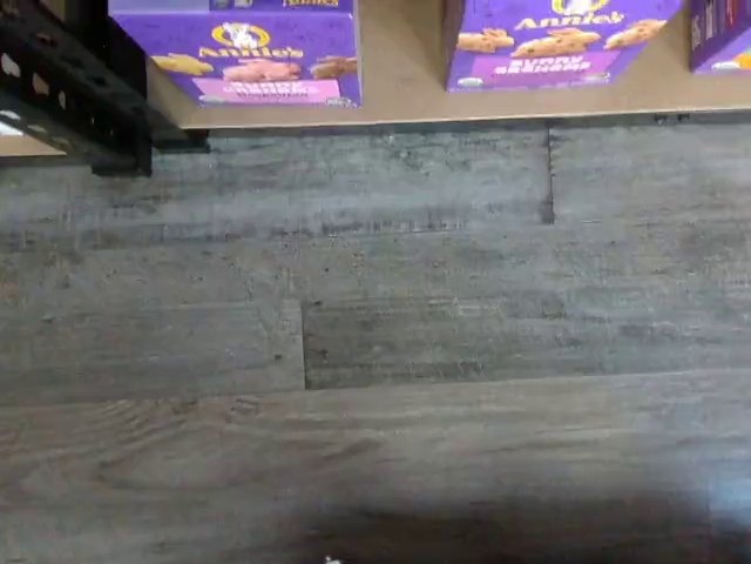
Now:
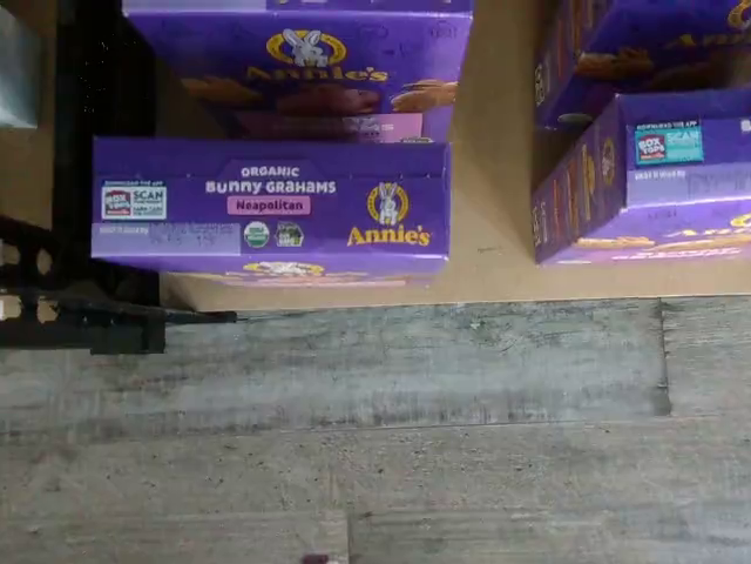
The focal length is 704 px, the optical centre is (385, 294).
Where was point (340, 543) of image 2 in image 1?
[296, 325]
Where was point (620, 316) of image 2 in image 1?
[517, 146]
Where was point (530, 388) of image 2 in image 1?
[446, 204]
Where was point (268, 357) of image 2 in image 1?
[237, 181]
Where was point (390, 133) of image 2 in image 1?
out of view
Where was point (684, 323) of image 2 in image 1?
[567, 151]
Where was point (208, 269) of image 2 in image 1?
[187, 43]
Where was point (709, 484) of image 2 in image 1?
[582, 276]
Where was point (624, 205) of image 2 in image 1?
out of view
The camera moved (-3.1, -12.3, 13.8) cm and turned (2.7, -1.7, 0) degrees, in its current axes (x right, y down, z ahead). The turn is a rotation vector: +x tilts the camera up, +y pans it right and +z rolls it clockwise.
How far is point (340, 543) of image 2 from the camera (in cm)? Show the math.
In image 1: (296, 325)
Lens distortion: small
Without the rotation = (296, 325) rotated by (-2.7, 1.7, 0) degrees = (317, 358)
Disparity in y = 358 - 543 = -185 px
Pixels from centre = 358 - 294 = 64 px
Depth = (focal length * move down - pixels from centre * move ahead) / disparity = (704 * (-12.3) - 64 * 13.8) / (-185) = (-8659.2 - 883.2) / (-185) = -9542.4 / (-185) = 51.6 cm
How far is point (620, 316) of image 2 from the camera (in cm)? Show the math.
In image 1: (517, 146)
Lens distortion: small
Without the rotation = (517, 146) rotated by (-2.7, 1.7, 0) degrees = (537, 180)
Disparity in y = 180 - 316 = -136 px
Pixels from centre = 180 - 294 = -114 px
Depth = (focal length * move down - pixels from centre * move ahead) / disparity = (704 * (-12.3) - (-114) * 13.8) / (-136) = (-8659.2 - (-1573.2)) / (-136) = -7086 / (-136) = 52.1 cm
